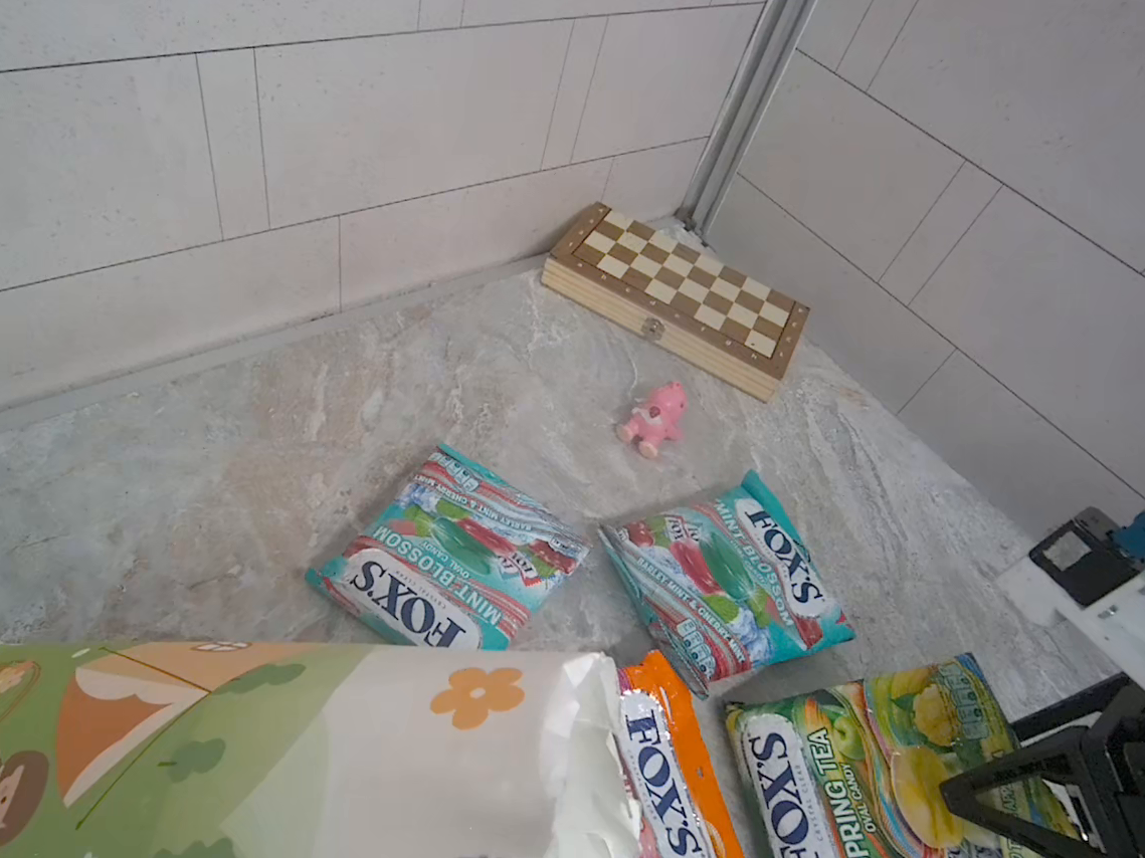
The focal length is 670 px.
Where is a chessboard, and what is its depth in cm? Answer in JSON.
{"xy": [653, 281], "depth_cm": 64.8}
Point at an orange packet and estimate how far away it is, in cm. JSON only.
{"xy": [694, 855], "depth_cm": 38.4}
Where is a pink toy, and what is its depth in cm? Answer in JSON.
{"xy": [653, 420], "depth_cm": 55.7}
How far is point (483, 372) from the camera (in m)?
0.581
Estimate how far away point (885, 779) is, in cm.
39.1
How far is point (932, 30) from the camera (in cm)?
58.0
